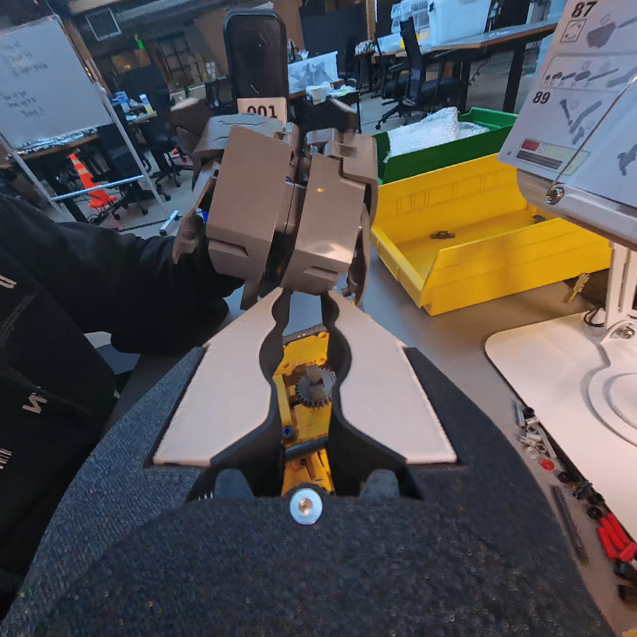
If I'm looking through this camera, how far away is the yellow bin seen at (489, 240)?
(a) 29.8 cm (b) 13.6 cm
(a)
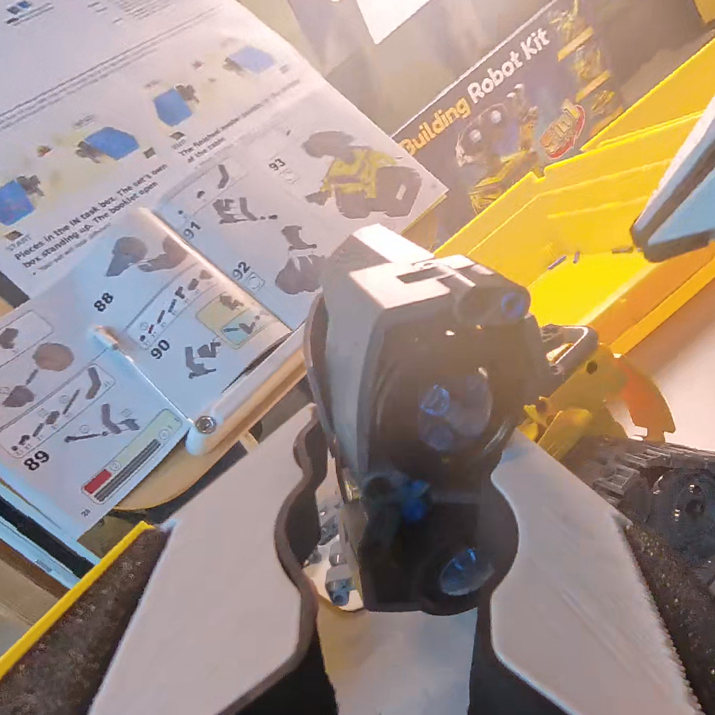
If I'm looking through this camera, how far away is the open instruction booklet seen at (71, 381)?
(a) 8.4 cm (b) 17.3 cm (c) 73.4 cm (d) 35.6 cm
(d)
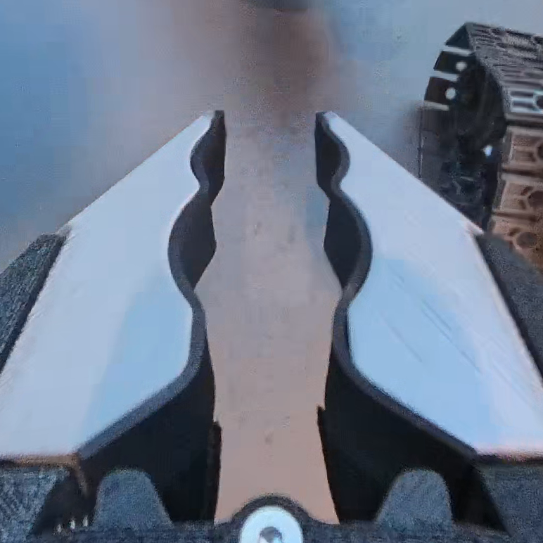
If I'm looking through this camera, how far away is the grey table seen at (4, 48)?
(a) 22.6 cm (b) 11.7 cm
(a)
